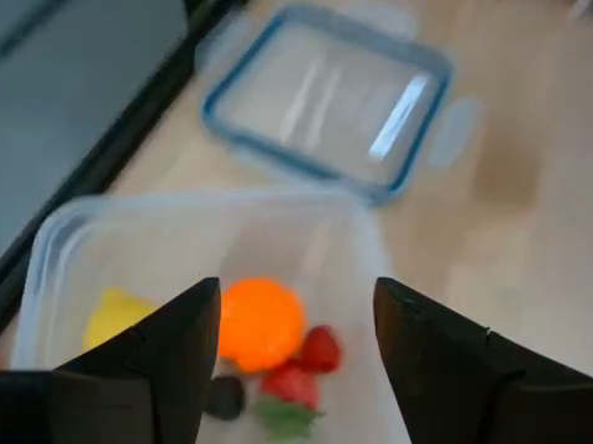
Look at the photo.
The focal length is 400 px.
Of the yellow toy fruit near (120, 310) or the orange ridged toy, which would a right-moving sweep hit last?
The orange ridged toy.
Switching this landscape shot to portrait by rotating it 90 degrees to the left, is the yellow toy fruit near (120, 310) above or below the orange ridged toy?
Below.
